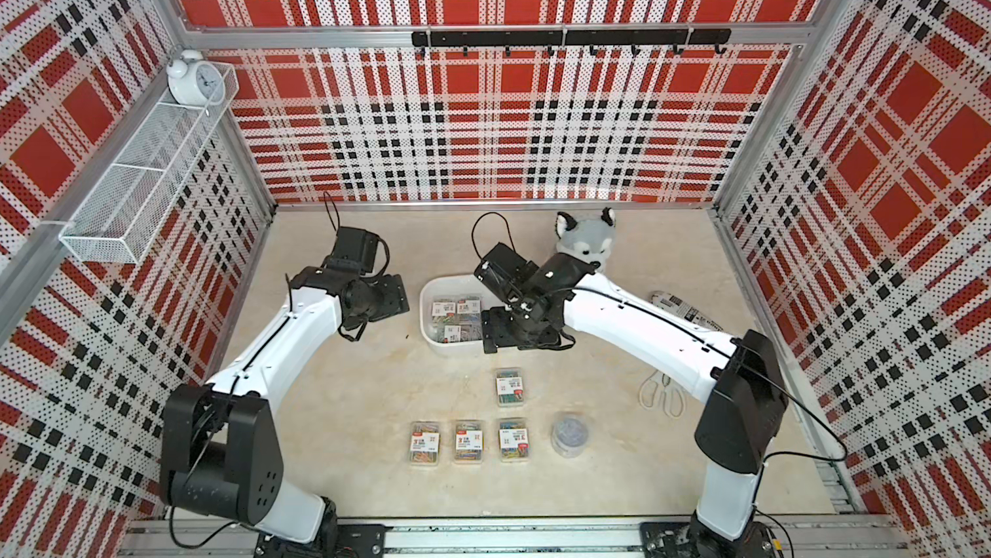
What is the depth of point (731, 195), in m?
1.212
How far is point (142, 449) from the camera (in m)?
0.811
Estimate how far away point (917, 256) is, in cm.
72.7
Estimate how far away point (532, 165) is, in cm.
122.2
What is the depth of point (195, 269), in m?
0.973
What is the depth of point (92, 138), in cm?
71.0
